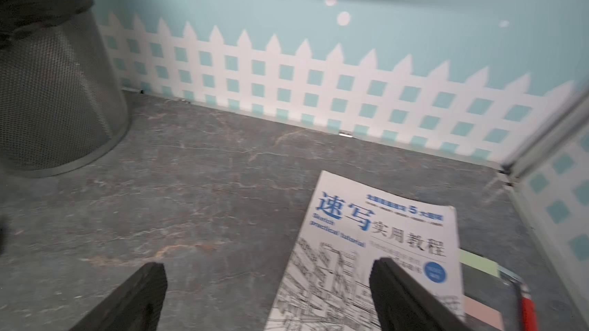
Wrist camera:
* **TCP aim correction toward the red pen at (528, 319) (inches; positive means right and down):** [12, 8]
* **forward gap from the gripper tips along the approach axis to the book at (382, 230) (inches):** 8
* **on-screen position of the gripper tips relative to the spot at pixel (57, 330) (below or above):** above
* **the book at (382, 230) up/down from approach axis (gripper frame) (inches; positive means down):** 7
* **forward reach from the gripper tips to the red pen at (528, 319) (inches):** 4
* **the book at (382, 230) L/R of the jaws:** right
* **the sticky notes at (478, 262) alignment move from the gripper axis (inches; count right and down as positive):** [11, 7]
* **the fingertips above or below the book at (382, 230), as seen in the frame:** below
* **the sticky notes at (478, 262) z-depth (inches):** 13
